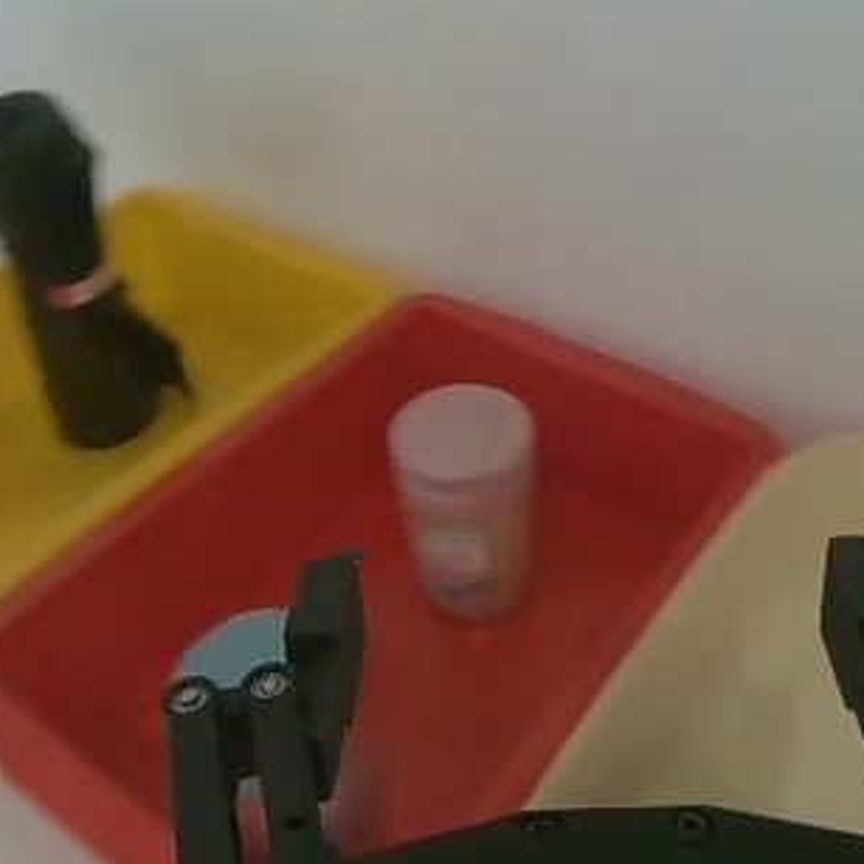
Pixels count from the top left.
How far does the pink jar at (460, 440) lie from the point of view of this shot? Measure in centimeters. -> It's about 38.8 cm away.
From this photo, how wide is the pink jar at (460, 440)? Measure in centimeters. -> 4.5 cm or so.
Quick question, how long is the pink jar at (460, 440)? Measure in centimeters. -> Probably 8.9 cm.
